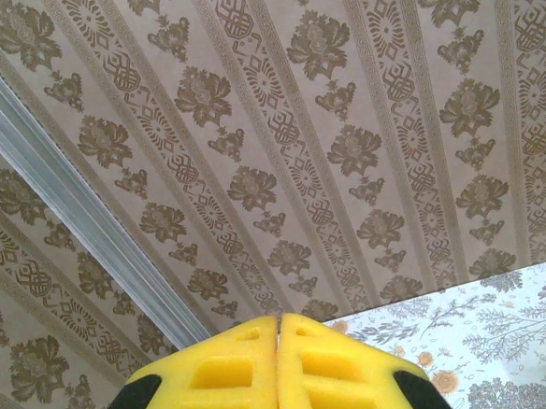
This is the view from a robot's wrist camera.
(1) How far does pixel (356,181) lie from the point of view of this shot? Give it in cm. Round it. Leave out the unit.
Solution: 48
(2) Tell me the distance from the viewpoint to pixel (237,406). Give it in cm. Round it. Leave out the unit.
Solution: 6
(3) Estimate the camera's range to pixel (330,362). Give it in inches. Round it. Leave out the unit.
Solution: 3
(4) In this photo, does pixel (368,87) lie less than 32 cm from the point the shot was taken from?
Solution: No
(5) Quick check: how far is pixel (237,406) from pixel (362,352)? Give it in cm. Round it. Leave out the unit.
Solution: 3
